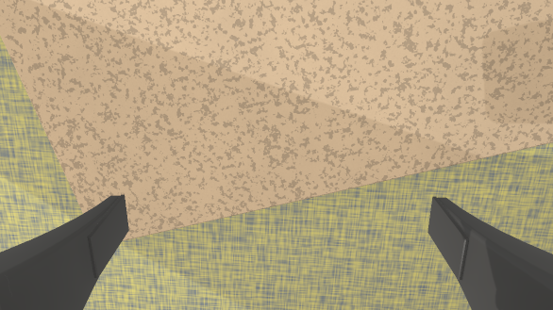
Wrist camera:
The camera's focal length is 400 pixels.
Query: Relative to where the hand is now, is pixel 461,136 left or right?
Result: right
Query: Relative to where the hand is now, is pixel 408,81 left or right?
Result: right
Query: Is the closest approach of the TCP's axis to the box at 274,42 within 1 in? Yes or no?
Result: No.
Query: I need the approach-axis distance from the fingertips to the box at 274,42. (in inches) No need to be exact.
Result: 3
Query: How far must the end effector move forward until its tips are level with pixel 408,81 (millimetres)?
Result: 86
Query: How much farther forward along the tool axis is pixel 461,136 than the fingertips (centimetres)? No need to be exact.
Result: 9
